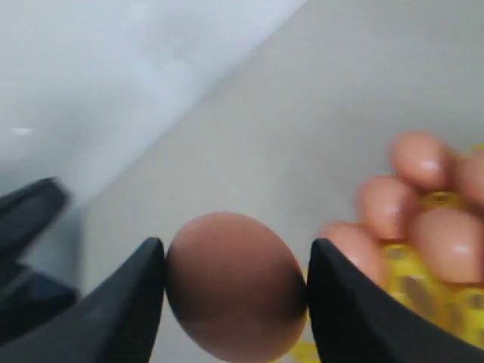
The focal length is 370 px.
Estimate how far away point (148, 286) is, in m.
0.10
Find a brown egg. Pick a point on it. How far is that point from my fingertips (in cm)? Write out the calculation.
Where the fingertips would meet: at (239, 264), depth ≈ 12.0 cm
Brown egg: at (236, 286), depth ≈ 10.0 cm
Ahead = object depth - fingertip depth = 10.0 - 12.0 = -2.0 cm
Right of the fingertips ≈ -0.1 cm
Down from the fingertips ≈ 0.1 cm
Total distance = sqrt(ahead^2 + right^2 + down^2) = sqrt((-2.0)^2 + (-0.1)^2 + 0.1^2) = 2.0 cm
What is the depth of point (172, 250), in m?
0.11
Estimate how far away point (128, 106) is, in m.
0.67
